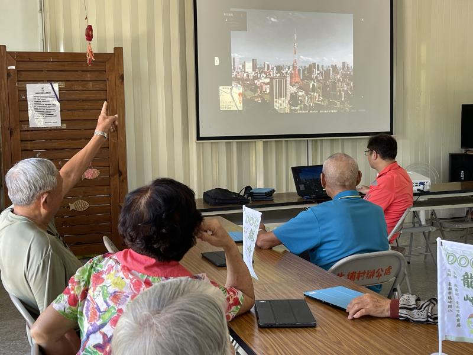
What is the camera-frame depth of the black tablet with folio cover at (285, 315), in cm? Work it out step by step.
Edge pixels: (255, 313), (312, 313)
Physical span parallel to the image plane ≈ 19.7 cm
Span in the image = 312 − 255 = 57 px
Focal length ≈ 520 px
Depth = focal length × physical span ÷ span in the image = 520 × 19.7 ÷ 57 = 179.7 cm
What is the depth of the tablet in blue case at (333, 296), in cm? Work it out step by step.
Edge pixels: (304, 292), (362, 294)
Physical span parallel to the image plane ≈ 22.3 cm
Span in the image = √((362 − 304)² + (294 − 292)²) = 58 px
Depth = focal length × physical span ÷ span in the image = 520 × 22.3 ÷ 58 = 199.9 cm
